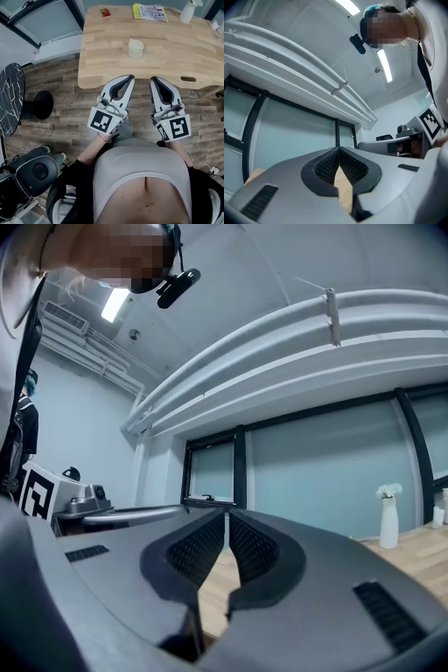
The distance from the camera to the spot at column 327, row 508 is 0.81 m.
The distance from the camera to the spot at column 119, row 477 is 1.84 m.
The distance from the camera to the spot at column 238, row 430 is 1.42 m.
The distance from the camera to the spot at column 326, row 459 is 0.92 m.
The distance from the camera to the spot at column 140, row 426 is 1.89 m.
The distance from the camera to the spot at column 158, row 427 is 1.97 m.
The direct distance between the spot at column 140, row 426 and the spot at column 327, row 508 works out to 2.53 m.
